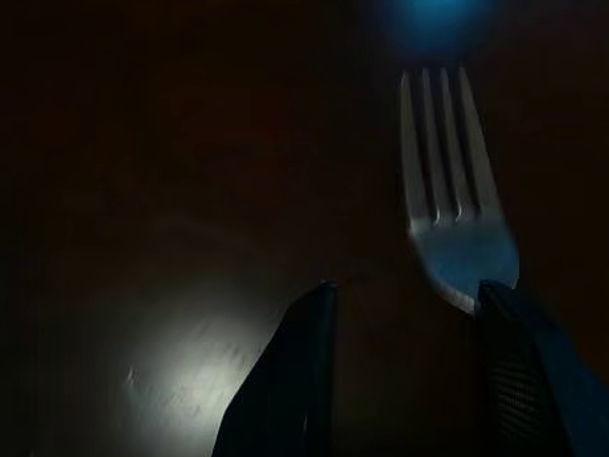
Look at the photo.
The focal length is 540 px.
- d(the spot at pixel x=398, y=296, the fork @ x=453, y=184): 1 in
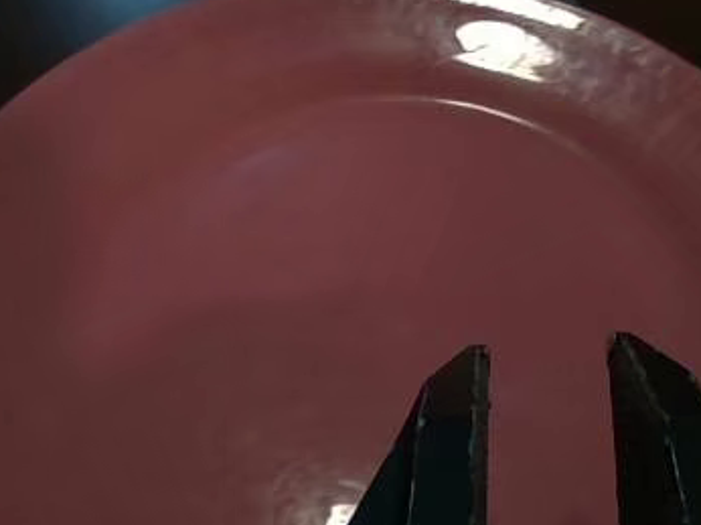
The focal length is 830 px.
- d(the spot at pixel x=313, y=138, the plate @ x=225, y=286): 2 in
